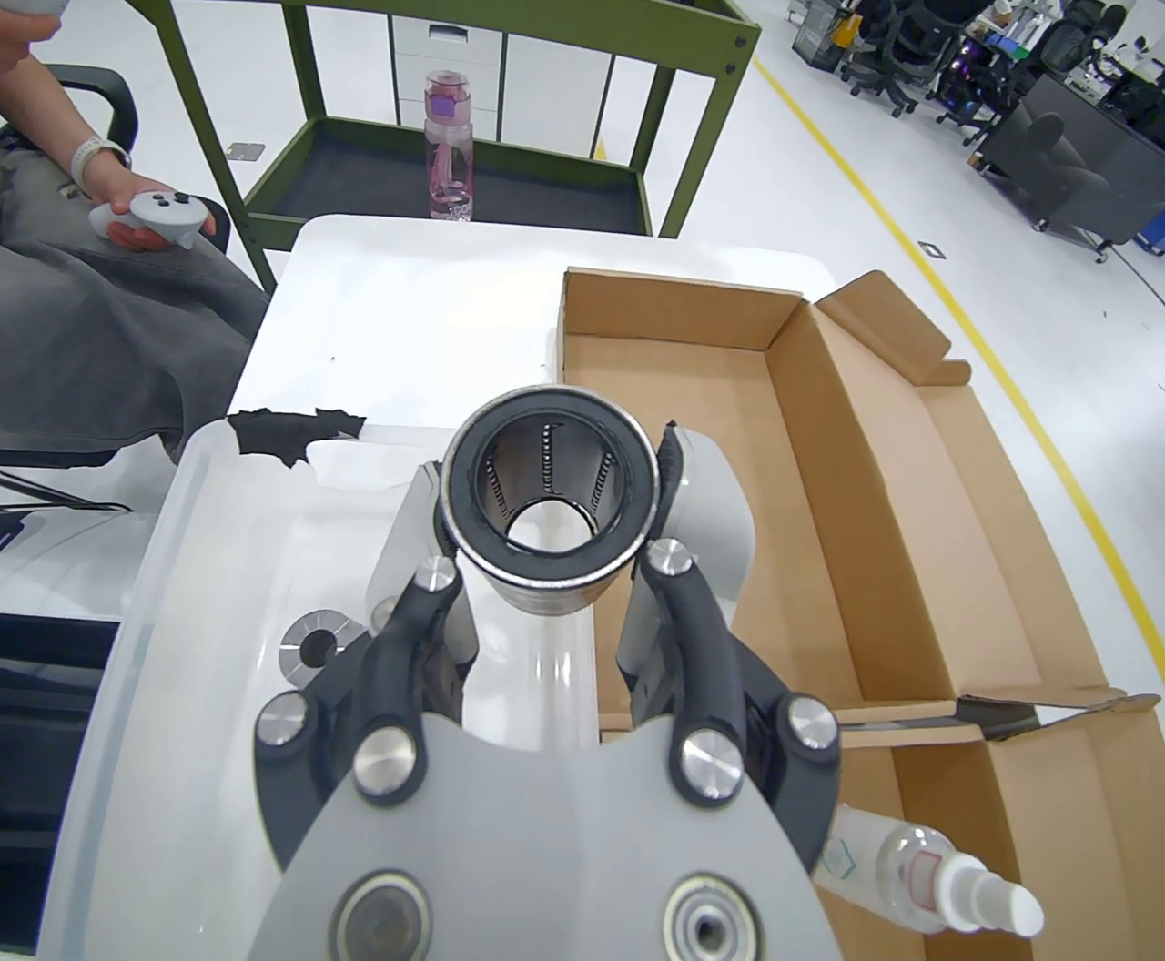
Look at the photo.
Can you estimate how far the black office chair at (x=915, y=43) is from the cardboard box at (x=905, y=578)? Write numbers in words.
four hundred fifty-one centimetres
